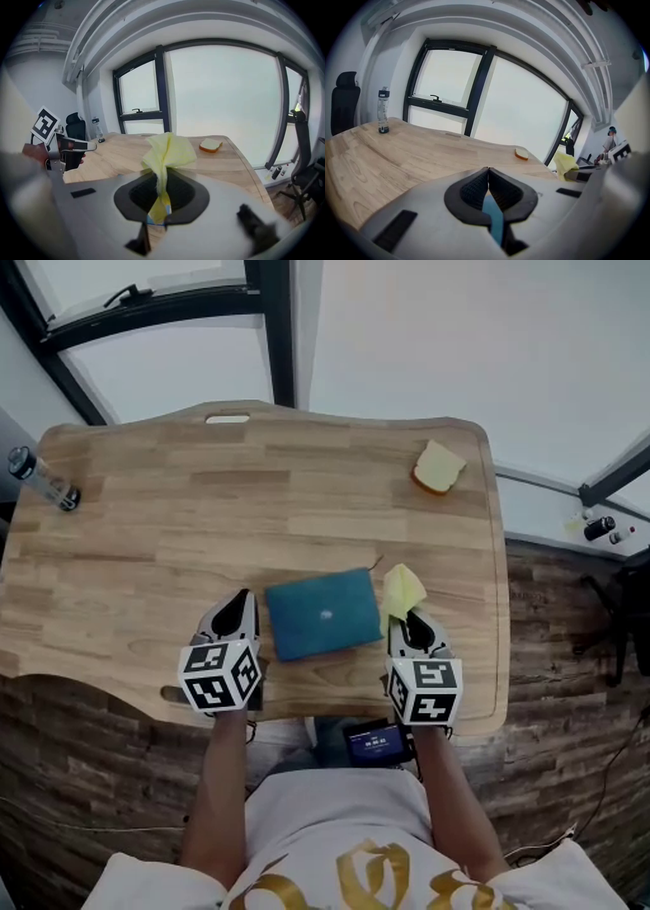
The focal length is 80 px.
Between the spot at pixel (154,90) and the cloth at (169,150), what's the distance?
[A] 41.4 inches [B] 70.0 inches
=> A
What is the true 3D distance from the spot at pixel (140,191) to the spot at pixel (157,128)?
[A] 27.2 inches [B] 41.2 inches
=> B
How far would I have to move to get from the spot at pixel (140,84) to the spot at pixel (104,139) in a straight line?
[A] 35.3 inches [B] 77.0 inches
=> A
